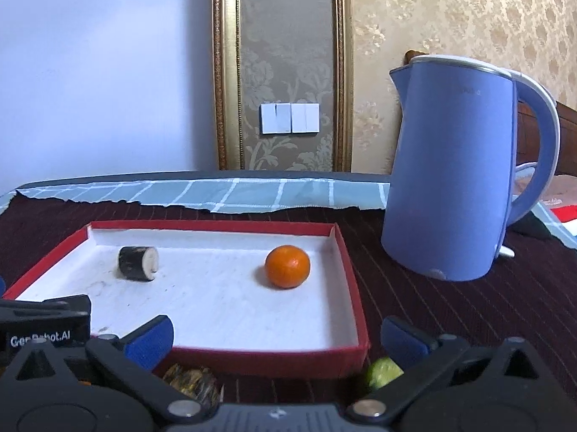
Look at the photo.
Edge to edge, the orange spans 4cm.
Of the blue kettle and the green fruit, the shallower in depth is the green fruit.
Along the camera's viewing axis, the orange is 28cm out.
